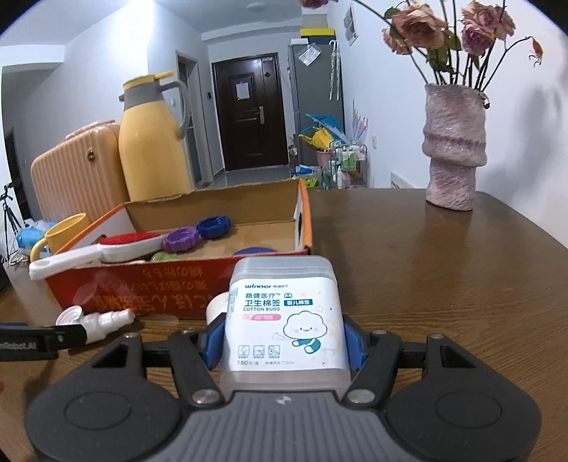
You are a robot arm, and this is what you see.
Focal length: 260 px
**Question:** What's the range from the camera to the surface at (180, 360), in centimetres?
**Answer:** Roughly 7.2 cm from the viewpoint.

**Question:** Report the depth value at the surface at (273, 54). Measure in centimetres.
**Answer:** Maybe 344.3 cm.

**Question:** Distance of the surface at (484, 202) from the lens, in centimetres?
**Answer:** Close to 46.7 cm.

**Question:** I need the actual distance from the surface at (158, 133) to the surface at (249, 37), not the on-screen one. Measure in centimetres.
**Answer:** Straight line: 449.4 cm.

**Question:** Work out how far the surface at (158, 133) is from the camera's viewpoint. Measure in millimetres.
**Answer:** 423 mm.

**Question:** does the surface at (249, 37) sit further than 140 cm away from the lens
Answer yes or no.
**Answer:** yes

